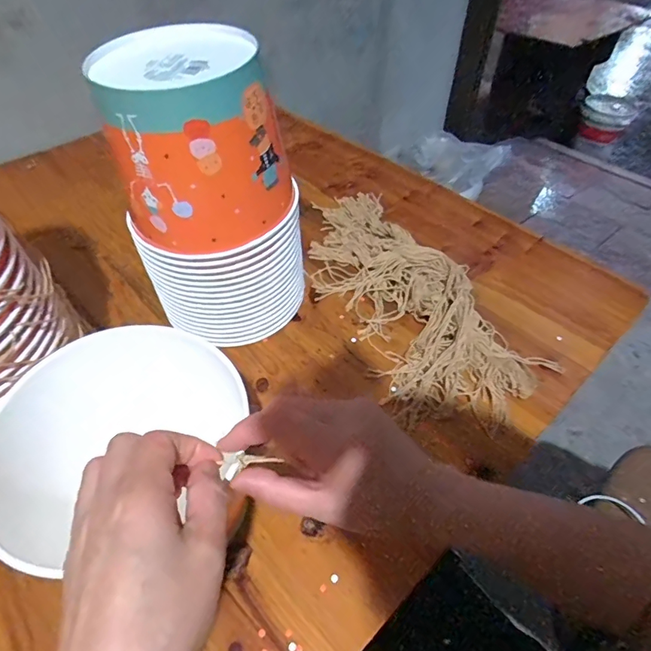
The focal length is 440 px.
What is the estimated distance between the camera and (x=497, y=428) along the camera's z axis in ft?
1.37

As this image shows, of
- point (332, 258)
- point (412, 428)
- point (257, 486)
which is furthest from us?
point (332, 258)

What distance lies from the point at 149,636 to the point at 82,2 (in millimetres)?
895

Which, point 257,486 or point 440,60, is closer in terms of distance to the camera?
point 257,486

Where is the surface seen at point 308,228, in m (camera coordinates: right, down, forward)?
(-0.024, -0.134, 0.607)

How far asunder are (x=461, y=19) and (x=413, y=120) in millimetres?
278

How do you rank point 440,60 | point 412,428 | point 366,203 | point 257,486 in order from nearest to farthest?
point 257,486 < point 412,428 < point 366,203 < point 440,60

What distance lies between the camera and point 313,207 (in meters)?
0.64

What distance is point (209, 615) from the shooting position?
189 mm

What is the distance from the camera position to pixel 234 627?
1.056 feet

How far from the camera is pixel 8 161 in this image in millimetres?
721

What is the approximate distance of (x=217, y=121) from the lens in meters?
0.32

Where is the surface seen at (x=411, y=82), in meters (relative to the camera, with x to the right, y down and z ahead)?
(0.253, -0.715, 1.288)

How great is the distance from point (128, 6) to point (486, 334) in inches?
32.51

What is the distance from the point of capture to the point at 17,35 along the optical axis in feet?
2.18

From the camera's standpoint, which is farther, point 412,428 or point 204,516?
point 412,428

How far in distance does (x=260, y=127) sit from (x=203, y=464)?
10.10 inches

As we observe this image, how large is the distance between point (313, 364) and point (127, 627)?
317 millimetres

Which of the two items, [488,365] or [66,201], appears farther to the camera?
[66,201]

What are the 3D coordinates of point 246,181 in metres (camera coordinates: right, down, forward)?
(-0.064, -0.117, 0.357)

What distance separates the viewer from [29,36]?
2.202 feet

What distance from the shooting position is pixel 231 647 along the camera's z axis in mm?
312

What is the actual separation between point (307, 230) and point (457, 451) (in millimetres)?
352
